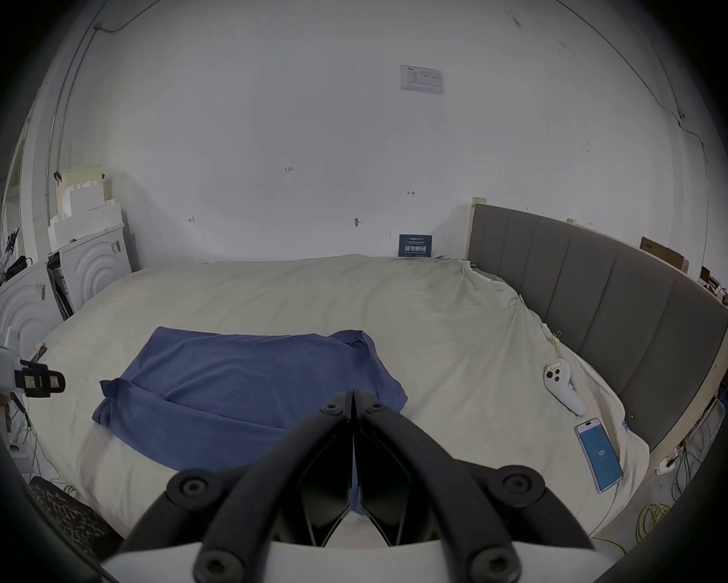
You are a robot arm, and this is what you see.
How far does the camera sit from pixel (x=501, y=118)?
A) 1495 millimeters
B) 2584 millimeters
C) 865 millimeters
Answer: C
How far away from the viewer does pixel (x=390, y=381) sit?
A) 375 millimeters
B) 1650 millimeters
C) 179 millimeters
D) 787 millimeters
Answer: A
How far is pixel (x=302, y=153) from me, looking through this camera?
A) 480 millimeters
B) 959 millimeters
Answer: B
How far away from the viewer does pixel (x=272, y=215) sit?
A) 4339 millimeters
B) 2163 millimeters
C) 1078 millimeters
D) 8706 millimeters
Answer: C
